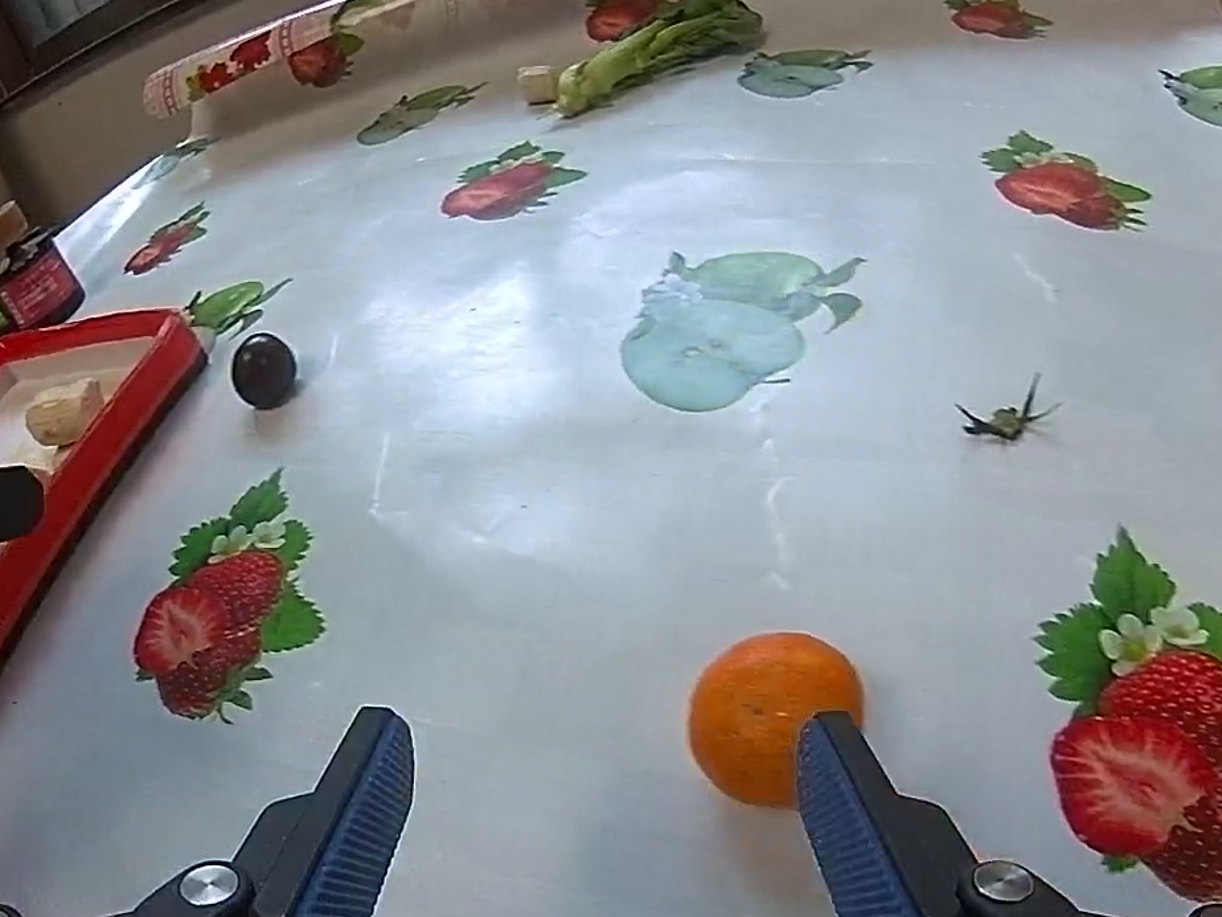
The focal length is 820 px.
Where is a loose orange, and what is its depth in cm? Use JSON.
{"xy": [771, 719], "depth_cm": 14.7}
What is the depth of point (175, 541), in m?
0.265
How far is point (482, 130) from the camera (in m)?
0.461
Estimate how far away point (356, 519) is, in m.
0.250
